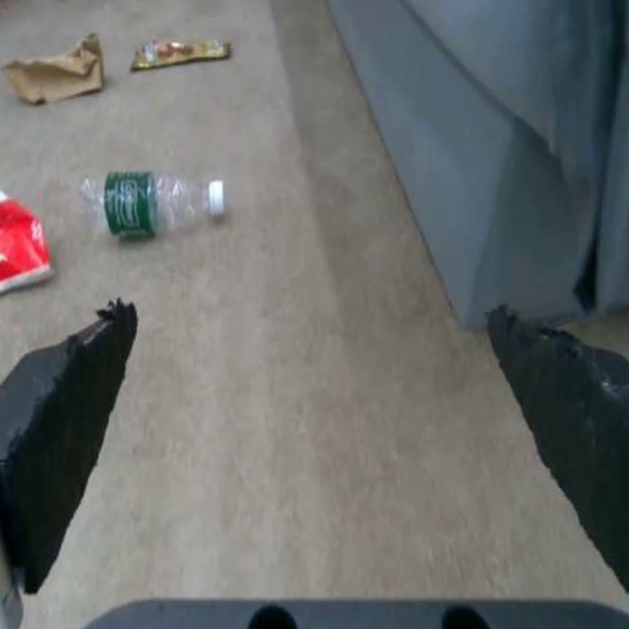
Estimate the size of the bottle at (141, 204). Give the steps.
Physical span ~ 17.5 cm
Edge pixels: (83, 204), (224, 204)
Span in the image = 224 - 83 = 141 px
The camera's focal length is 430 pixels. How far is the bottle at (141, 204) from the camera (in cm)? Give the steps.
Distance = focal length * physical span / span in the image = 430 * 17.5 / 141 = 53.4 cm
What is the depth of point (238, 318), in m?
0.483
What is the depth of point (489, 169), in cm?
35.0
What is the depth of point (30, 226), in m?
0.543
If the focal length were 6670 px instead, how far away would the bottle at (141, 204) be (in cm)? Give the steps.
Distance = focal length * physical span / span in the image = 6670 * 17.5 / 141 = 827.8 cm
